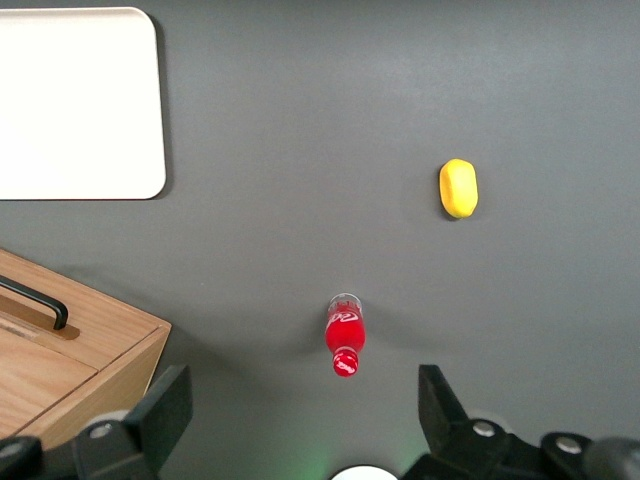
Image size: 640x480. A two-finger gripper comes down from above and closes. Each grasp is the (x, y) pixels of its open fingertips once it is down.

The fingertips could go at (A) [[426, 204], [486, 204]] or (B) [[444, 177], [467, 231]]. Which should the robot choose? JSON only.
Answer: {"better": "A", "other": "finger_hits_object"}

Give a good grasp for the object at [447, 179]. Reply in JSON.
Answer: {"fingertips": [[432, 189], [478, 187]]}

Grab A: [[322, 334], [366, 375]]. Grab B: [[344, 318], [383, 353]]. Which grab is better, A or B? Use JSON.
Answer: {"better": "A", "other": "misses"}

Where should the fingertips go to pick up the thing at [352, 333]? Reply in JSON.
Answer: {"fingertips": [[324, 351], [365, 352]]}

